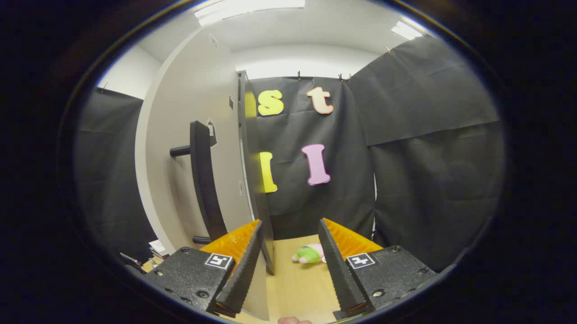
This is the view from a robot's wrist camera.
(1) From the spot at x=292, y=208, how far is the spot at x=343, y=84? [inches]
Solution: Approximately 45.0 inches.
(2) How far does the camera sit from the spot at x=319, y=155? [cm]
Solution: Approximately 91.7 centimeters.
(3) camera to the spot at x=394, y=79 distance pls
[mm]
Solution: Approximately 526 millimeters.
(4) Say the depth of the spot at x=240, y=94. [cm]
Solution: Approximately 40.7 centimeters.
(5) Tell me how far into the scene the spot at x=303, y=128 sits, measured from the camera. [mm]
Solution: Approximately 942 millimeters.
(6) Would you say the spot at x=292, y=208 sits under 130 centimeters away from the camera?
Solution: Yes.
